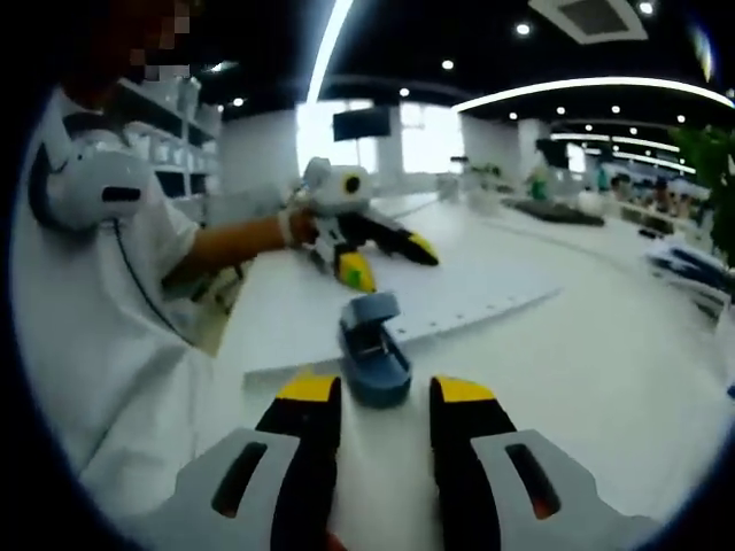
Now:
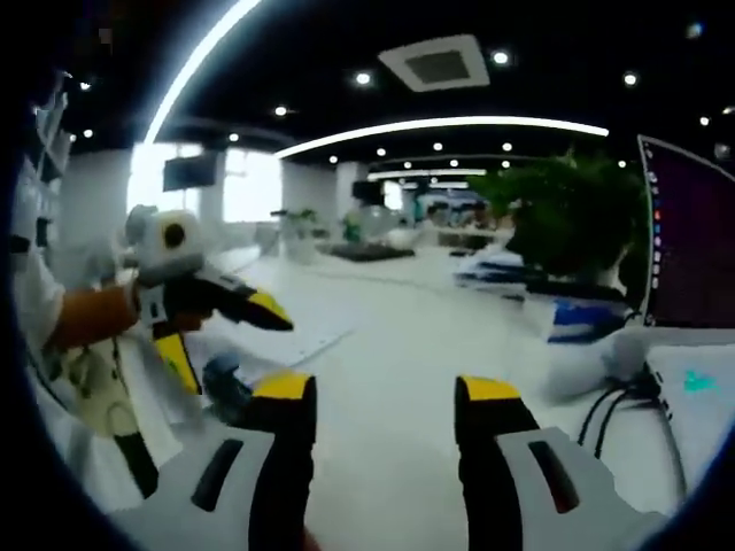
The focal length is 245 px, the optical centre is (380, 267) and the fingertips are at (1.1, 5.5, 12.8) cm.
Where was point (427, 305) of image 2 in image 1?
[611, 285]
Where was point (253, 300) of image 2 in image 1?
[411, 240]
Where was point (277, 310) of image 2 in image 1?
[430, 251]
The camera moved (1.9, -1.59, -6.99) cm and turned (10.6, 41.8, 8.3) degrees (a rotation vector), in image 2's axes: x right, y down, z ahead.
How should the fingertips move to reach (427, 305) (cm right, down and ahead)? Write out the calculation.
In image 1: (611, 285)
Lens distortion: too large to triangulate
Estimated depth ≈ 38.0 cm
Right of the camera ≈ 7.5 cm
Down from the camera ≈ 6.0 cm
Offset = (right, down, depth) − fingertips = (7.5, 6.0, 38.0) − (1.1, 5.5, 12.8) = (6.4, 0.5, 25.2) cm
Is that point where the fingertips would close? no
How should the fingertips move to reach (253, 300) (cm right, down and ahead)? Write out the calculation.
In image 1: (411, 240)
Lens distortion: too large to triangulate
Estimated depth ≈ 18.5 cm
Right of the camera ≈ -10.7 cm
Down from the camera ≈ 2.8 cm
Offset = (right, down, depth) − fingertips = (-10.7, 2.8, 18.5) − (1.1, 5.5, 12.8) = (-11.8, -2.7, 5.7) cm
Is that point where the fingertips would close? no
